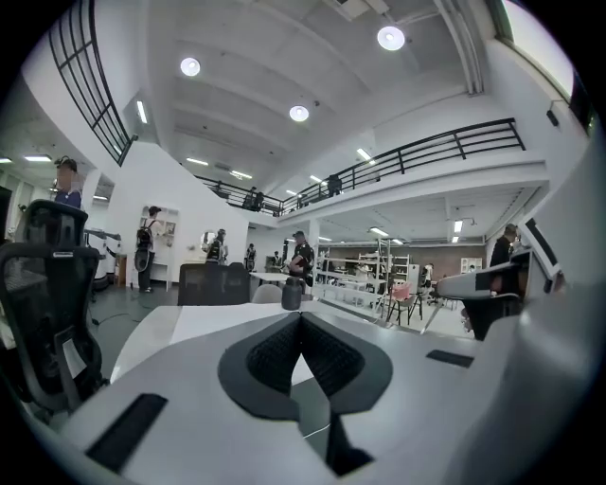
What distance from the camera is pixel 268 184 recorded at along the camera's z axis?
24.900ft

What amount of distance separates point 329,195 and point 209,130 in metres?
5.70

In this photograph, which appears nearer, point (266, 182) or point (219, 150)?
point (219, 150)

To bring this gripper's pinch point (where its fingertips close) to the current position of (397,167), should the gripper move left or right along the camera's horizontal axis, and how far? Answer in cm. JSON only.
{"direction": "right", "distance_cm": 202.7}

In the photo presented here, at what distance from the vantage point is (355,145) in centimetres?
424.6

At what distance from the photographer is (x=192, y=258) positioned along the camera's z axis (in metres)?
3.02

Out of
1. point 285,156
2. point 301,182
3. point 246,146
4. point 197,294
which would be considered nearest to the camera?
point 197,294

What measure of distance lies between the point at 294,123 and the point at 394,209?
15.145 feet

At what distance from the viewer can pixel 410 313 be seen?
113.70 inches

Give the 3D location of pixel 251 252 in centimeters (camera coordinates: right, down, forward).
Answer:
(-203.7, 33.2, 570.5)

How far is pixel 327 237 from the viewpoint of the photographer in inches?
208.05

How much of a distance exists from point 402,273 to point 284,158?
7.63m

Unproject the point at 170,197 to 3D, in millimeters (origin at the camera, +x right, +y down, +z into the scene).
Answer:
(-3143, -1138, 2666)

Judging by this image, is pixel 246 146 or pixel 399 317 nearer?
pixel 399 317

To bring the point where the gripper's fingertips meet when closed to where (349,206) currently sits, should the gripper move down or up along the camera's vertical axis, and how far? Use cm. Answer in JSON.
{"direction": "up", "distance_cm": 95.0}

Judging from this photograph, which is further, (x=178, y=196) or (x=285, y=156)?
(x=285, y=156)

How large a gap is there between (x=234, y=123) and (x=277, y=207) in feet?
12.87

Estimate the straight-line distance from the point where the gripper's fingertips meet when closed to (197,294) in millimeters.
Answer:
923

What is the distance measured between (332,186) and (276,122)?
3.38 metres

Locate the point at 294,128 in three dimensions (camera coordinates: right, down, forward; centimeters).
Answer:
(-22.6, -443.5, 457.9)

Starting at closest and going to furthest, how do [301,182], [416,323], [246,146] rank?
[416,323] < [246,146] < [301,182]

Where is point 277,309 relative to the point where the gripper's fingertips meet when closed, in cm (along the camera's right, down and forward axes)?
(-15.7, 37.0, 76.8)

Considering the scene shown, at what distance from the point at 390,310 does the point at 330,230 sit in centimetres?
334.7

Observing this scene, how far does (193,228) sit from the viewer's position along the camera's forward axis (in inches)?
119.59

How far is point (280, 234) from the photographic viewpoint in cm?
660.0

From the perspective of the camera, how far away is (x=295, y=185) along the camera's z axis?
7.42 metres

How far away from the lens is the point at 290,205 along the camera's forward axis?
20.171 feet
